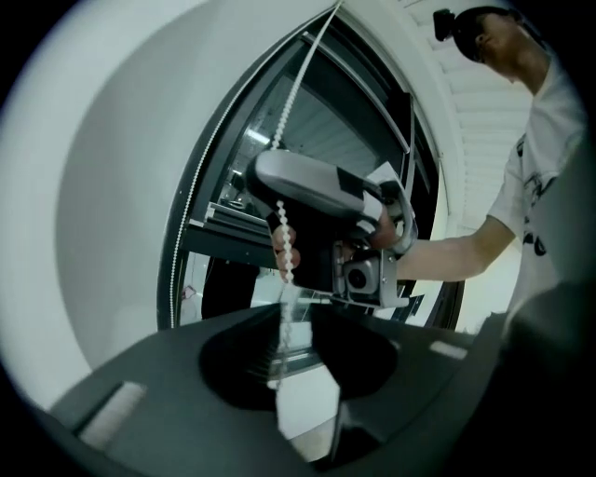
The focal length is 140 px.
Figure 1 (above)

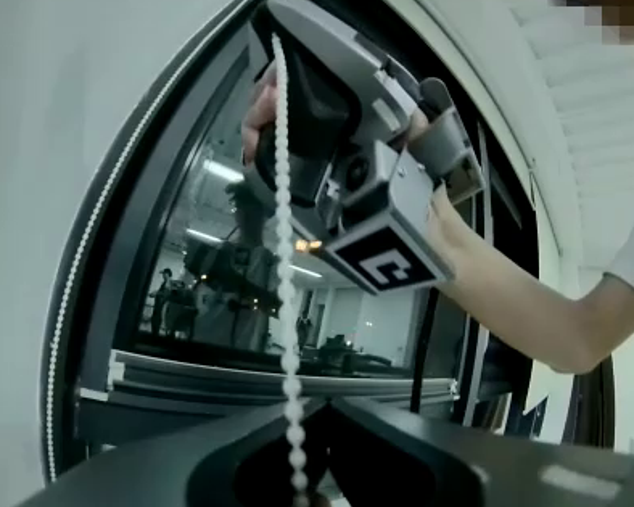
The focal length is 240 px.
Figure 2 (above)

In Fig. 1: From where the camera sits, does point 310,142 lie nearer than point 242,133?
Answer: no
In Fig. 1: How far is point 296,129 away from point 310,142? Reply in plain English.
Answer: Estimated: 5.7 cm.
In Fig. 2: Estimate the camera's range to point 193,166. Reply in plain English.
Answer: That's 30.3 cm.
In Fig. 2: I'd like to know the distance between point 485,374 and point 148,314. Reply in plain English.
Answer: Estimated: 151.6 cm.
